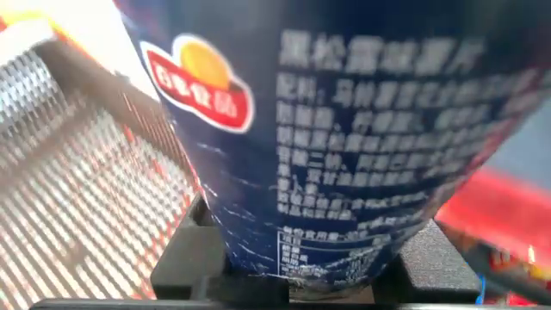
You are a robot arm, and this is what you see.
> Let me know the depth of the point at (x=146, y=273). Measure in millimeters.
~299 millimeters
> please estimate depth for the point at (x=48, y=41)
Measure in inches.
~15.6 inches
